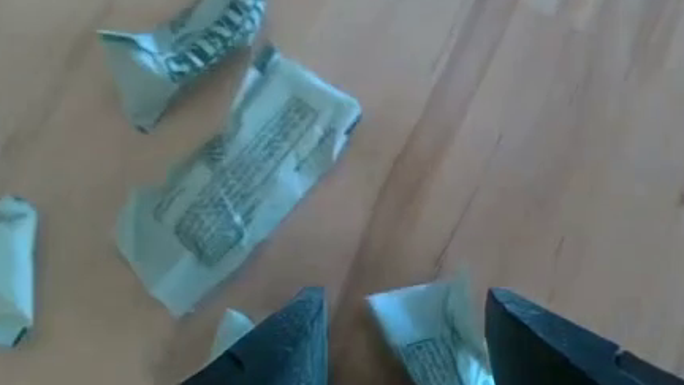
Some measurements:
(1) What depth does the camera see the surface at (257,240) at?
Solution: 11.7 cm
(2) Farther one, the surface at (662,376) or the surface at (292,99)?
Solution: The surface at (292,99)
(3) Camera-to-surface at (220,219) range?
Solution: 11.6 cm
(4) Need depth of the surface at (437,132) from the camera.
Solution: 12.4 cm
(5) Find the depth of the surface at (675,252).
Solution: 12.0 cm
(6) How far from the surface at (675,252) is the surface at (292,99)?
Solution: 9.9 cm
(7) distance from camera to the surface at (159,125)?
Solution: 12.2 cm
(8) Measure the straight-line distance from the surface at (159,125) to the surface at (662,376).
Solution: 11.0 cm
